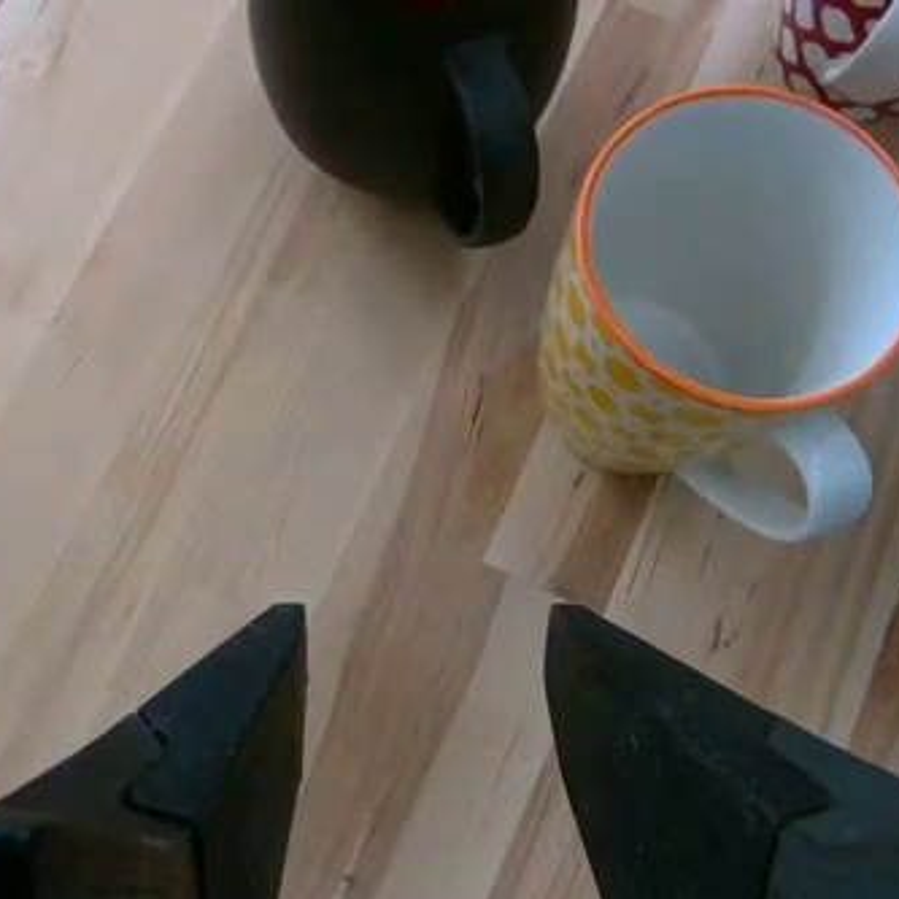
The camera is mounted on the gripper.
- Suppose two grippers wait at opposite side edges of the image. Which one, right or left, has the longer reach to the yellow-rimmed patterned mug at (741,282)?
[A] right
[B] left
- B
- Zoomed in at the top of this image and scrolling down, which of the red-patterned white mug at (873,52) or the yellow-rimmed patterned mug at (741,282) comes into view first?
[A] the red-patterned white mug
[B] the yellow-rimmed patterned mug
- A
